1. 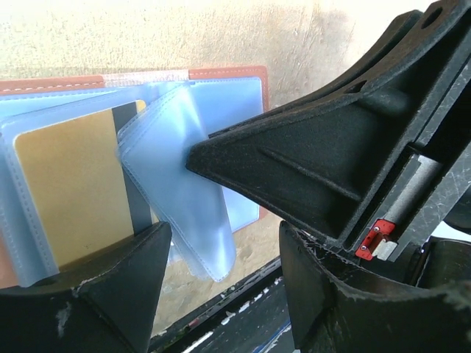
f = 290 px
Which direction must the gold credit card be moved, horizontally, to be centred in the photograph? right
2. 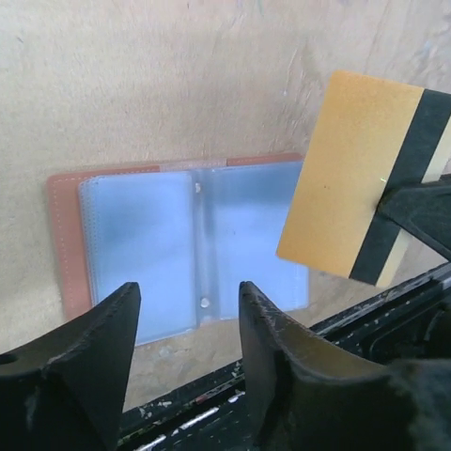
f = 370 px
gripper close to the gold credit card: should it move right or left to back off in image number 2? left
